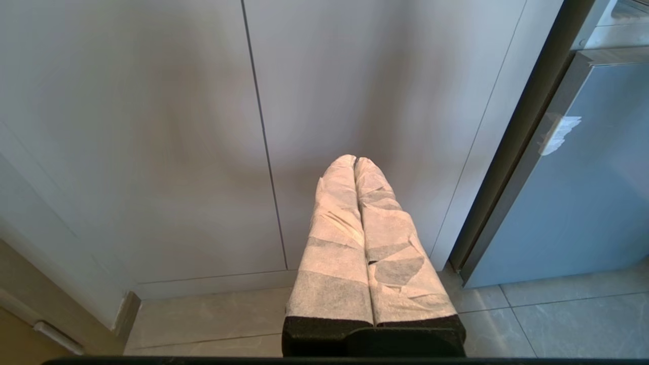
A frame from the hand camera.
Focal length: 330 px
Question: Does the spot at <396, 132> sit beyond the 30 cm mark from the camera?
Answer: yes

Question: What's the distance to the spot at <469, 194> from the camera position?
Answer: From the viewpoint of this photo, the spot at <469, 194> is 87.1 cm away.

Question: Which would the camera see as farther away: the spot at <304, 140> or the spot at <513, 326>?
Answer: Between the spot at <304, 140> and the spot at <513, 326>, the greater distance from the camera belongs to the spot at <513, 326>.

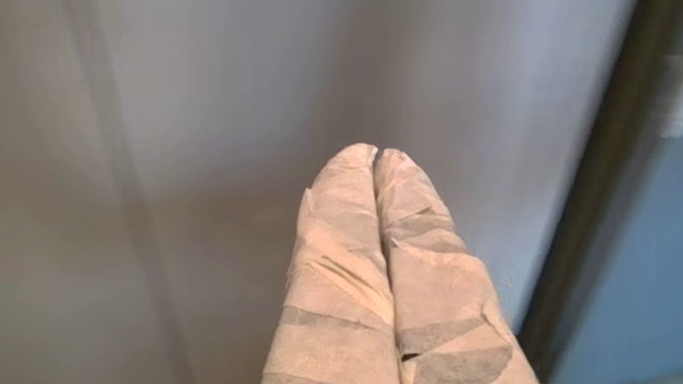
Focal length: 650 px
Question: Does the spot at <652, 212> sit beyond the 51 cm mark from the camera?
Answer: yes

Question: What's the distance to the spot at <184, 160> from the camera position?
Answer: From the viewpoint of this photo, the spot at <184, 160> is 65.8 cm away.

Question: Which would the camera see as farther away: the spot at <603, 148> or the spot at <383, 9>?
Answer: Between the spot at <603, 148> and the spot at <383, 9>, the greater distance from the camera belongs to the spot at <603, 148>.

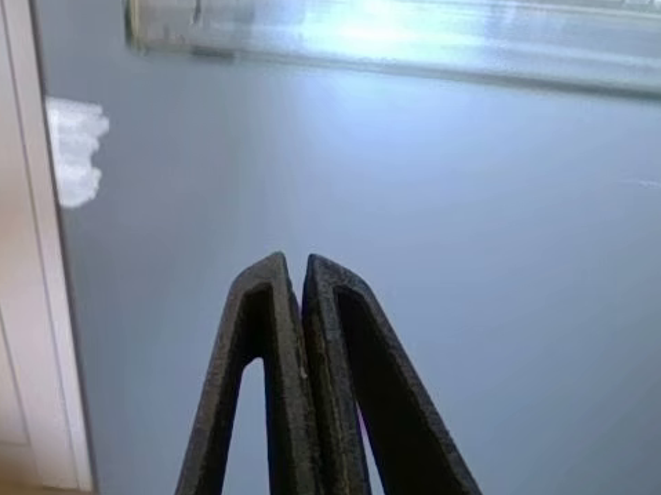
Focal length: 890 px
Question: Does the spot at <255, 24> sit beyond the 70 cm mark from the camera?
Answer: no

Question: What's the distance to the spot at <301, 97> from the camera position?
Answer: From the viewpoint of this photo, the spot at <301, 97> is 56.2 cm away.

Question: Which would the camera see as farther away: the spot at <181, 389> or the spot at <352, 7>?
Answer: Between the spot at <181, 389> and the spot at <352, 7>, the greater distance from the camera belongs to the spot at <181, 389>.

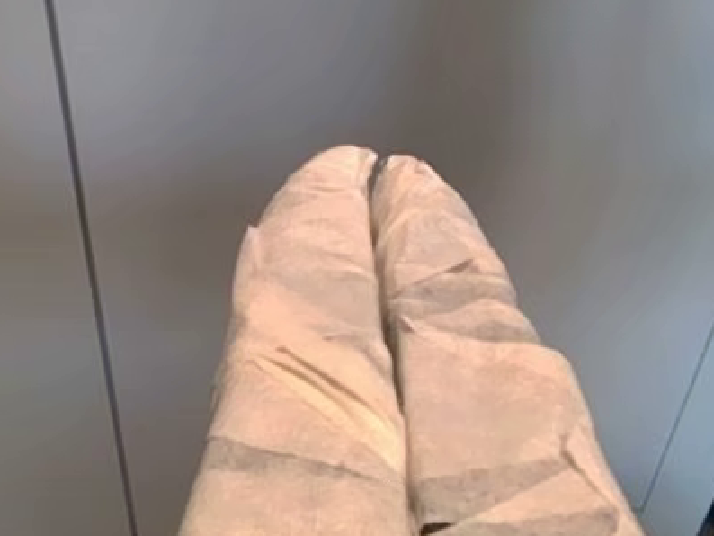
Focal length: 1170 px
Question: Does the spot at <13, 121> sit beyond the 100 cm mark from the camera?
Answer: no

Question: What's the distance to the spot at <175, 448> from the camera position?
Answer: From the viewpoint of this photo, the spot at <175, 448> is 90.7 cm away.

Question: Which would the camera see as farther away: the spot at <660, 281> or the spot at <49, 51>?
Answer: Between the spot at <660, 281> and the spot at <49, 51>, the greater distance from the camera belongs to the spot at <660, 281>.

